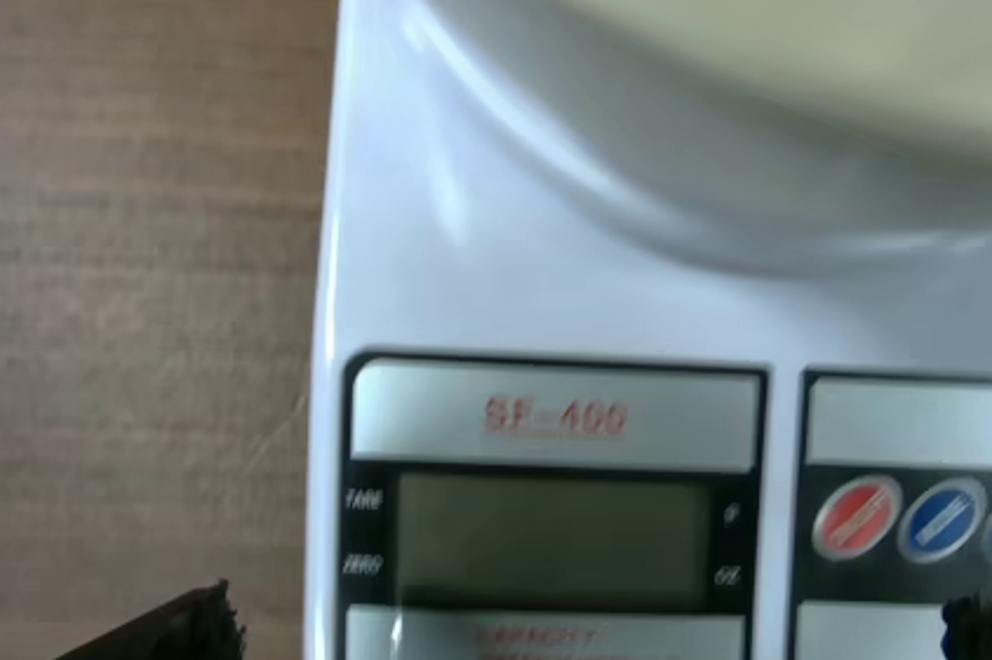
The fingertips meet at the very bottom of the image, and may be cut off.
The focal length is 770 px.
Question: Tell me the end-effector-frame translation to the scale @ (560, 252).
Answer: 0.007 m left, 0.035 m up, 0.048 m forward

Question: Euclidean distance, fingertips → the grey display?
Answer: Roughly 0.030 m

